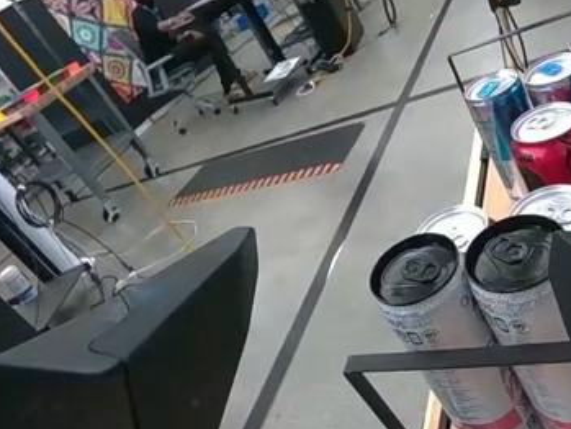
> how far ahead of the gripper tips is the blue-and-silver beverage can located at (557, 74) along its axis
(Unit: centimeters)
35.4
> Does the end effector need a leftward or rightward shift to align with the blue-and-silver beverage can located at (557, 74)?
right
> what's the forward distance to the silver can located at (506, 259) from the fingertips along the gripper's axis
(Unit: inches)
5.6
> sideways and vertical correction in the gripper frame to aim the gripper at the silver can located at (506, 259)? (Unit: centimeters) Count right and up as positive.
(+6.7, -8.7)
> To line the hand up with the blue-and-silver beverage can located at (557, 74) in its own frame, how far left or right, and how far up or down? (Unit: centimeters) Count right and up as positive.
(+16.0, -3.1)
